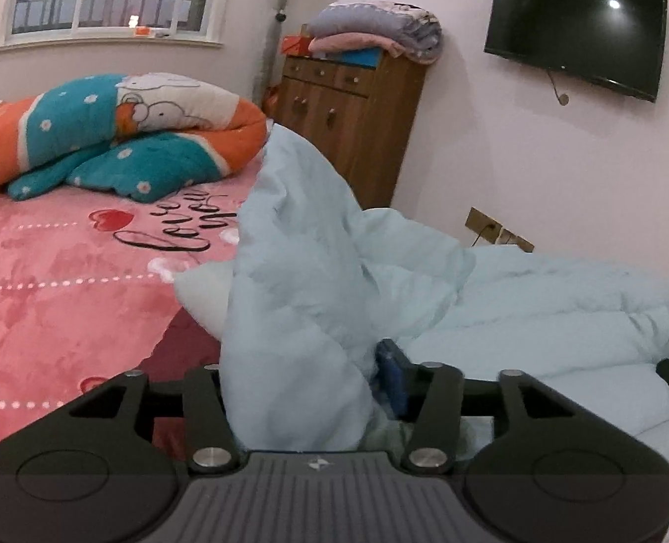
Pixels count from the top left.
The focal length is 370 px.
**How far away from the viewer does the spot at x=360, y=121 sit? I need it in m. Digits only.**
1.513

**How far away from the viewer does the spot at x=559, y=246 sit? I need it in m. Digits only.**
1.168

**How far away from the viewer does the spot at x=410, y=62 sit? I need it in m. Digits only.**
1.327

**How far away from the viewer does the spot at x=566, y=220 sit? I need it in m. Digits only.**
1.131

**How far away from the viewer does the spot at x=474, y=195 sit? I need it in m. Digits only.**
1.461

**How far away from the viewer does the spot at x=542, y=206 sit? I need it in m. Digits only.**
1.204

